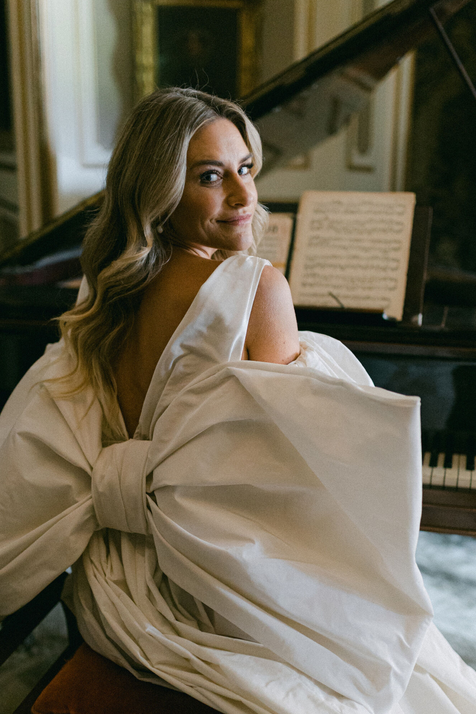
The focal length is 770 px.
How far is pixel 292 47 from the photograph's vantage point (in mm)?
4605

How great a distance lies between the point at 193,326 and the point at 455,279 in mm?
1384

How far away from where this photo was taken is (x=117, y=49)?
4574mm

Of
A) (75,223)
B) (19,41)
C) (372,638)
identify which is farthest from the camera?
(19,41)

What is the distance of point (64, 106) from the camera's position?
460 cm

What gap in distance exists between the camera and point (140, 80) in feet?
15.0

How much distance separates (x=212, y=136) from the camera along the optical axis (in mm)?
1447

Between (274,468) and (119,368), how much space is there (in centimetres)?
40

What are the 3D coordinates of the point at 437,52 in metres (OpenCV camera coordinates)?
(1.01, -1.54, 4.02)

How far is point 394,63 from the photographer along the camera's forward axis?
241cm

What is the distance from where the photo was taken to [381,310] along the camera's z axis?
75.4 inches

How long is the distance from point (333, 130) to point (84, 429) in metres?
1.86

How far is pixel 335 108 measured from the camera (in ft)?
8.48

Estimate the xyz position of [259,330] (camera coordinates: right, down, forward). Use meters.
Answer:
(0.04, -0.05, 1.35)

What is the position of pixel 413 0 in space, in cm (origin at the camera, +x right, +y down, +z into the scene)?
(45, -91, 203)

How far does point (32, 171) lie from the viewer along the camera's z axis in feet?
14.6

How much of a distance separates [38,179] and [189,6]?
4.26ft

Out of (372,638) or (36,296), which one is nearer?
(372,638)

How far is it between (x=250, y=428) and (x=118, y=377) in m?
0.34

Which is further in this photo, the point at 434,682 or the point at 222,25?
the point at 222,25

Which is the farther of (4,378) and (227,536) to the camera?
(4,378)

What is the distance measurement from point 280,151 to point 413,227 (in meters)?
0.91

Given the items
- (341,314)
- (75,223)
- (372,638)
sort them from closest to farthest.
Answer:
(372,638)
(341,314)
(75,223)
